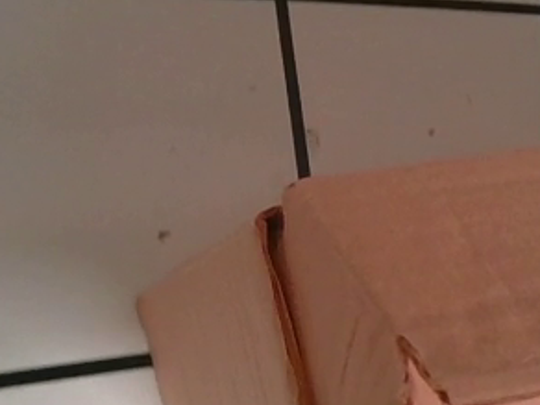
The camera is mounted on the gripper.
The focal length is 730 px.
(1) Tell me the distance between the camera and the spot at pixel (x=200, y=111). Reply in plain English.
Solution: It's roughly 8.0 inches from the lens.
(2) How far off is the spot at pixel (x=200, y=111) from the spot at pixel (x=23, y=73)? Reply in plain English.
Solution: roughly 1.8 inches
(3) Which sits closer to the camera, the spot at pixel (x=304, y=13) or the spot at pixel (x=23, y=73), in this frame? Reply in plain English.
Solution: Going with the spot at pixel (x=23, y=73).
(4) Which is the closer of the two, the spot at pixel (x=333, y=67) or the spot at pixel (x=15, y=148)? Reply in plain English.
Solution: The spot at pixel (x=15, y=148), by the look of it.
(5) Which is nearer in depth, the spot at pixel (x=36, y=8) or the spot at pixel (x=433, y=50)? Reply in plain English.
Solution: The nearer one is the spot at pixel (x=36, y=8).
